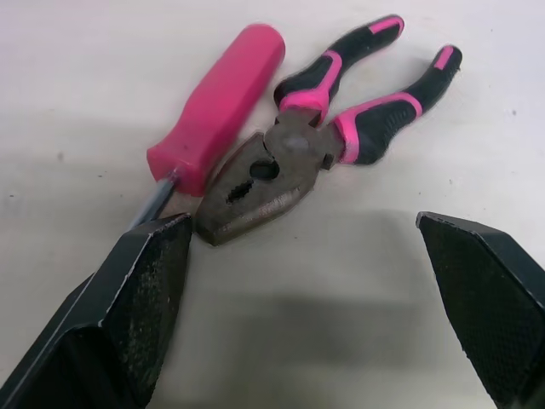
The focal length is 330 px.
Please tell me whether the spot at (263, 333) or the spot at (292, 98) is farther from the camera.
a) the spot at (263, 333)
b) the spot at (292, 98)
b)
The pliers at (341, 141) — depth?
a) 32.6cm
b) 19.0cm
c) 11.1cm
c)
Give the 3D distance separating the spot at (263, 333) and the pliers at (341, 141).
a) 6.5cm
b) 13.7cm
a)
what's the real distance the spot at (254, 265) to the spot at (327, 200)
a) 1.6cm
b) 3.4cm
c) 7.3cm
b)
